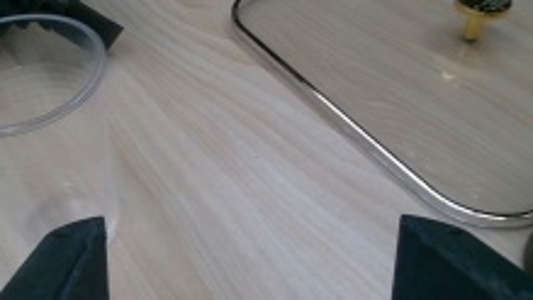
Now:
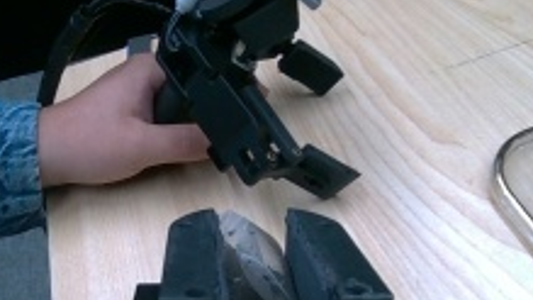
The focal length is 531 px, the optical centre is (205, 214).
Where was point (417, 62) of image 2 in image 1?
out of view
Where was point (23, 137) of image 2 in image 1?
out of view
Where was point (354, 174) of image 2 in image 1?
[118, 27]
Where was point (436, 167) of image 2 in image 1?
[190, 23]
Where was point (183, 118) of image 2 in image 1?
out of view
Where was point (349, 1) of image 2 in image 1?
out of view
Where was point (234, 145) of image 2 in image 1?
out of view
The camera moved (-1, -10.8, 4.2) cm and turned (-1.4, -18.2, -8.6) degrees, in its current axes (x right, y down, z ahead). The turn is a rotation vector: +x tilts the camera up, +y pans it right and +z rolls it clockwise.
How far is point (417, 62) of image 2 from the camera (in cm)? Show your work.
Match in image 1: out of view, so can't triangulate
Depth ~ 37.4 cm
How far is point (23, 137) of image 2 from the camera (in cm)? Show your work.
Match in image 1: out of view, so can't triangulate
Depth ~ 31.1 cm
